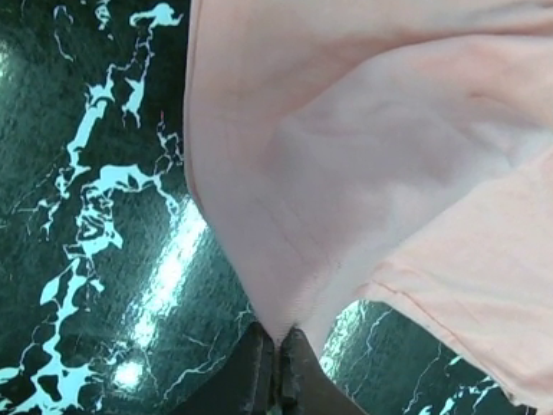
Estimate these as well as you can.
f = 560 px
Range to the point at x=13, y=115 in cm? 26.0
Give me the direct distance from the point at x=375, y=326 to the point at x=356, y=72. Report lengths in cm. 15.3
What's the depth to the point at x=375, y=326 in cm? 34.4
Let me know the depth of the point at x=356, y=72. Report lengths in cm. 29.0
